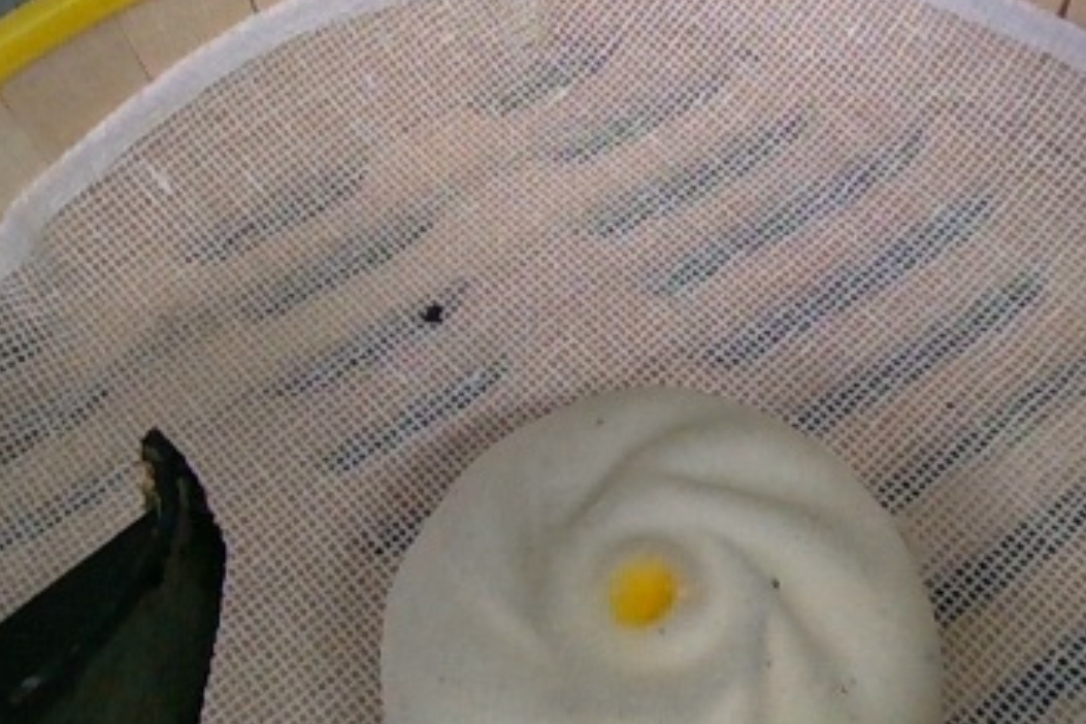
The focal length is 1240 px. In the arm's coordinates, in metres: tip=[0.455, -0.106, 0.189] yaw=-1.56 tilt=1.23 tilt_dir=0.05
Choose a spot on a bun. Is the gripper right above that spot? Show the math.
Bun: at (660, 719)
Going straight down, the gripper lands at: (721, 600)
Gap right in the image ≈ -0.006 m
Gap up in the image ≈ -0.010 m
Image right, in the arm's axes = (cos(yaw), sin(yaw)) = (cos(-1.56), sin(-1.56)) = (0.011, -1.000)
Image up, in the arm's axes = (-sin(yaw), cos(yaw)) = (1.000, 0.011)
Move = gap right × image right + gap up × image up = -0.006 × (0.011, -1.000) + (-0.010) × (1.000, 0.011) = (-0.010, 0.006) m
Target = tip + move = (0.455, -0.106) + (-0.010, 0.006) = (0.445, -0.100) m
Distance to move = √((-0.010)² + 0.006²) = 0.012 m
Lined up (within 0.02 m)? 0.012 < 0.02, so yes
